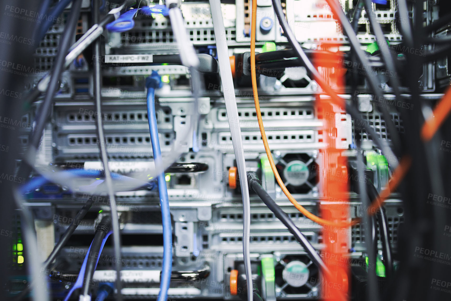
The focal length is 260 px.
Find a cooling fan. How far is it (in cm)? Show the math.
Position in the image: (298, 172)
Endpoints: (280, 157), (314, 186)
Size in pixels = √((314 − 280)² + (186 − 157)²) = 45 px
Physical size ≈ 4.0 cm
Depth = focal length × physical size ÷ size in pixels = 260 × 4.0 ÷ 45 = 23.1 cm
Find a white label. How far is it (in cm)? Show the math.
Position in the image: (121, 166)
Endpoints: (84, 166), (154, 166)
Size in pixels = 154 − 84 = 70 px
Physical size ≈ 5.9 cm
Depth = focal length × physical size ÷ size in pixels = 260 × 5.9 ÷ 70 = 21.9 cm
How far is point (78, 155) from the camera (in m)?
0.241
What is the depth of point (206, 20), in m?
0.234
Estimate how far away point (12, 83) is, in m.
0.154
